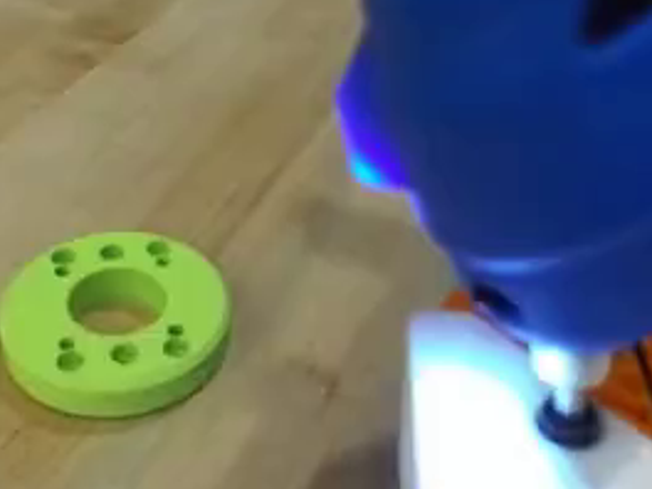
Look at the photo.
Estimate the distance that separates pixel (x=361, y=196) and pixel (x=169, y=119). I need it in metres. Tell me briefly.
approx 0.118 metres
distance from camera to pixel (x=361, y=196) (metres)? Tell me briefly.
0.459 metres.
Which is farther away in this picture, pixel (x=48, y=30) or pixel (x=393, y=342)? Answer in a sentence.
It would be pixel (x=48, y=30).
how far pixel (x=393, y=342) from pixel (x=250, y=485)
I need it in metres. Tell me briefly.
About 0.092 metres, straight-line.
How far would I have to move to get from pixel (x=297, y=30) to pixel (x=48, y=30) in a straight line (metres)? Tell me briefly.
Somewhere around 0.155 metres.
